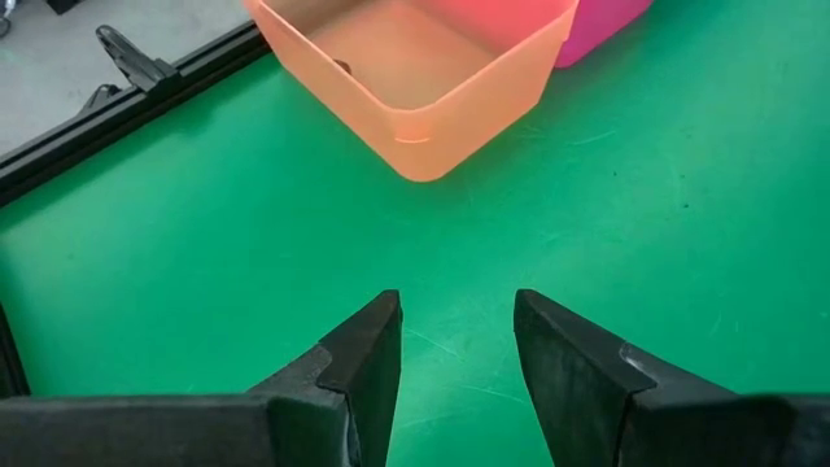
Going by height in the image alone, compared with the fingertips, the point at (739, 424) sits lower.
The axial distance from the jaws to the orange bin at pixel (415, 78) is 0.22 m.
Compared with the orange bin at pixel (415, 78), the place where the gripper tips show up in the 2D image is lower.
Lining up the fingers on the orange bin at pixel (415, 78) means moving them 0.01 m to the left and 0.06 m up.
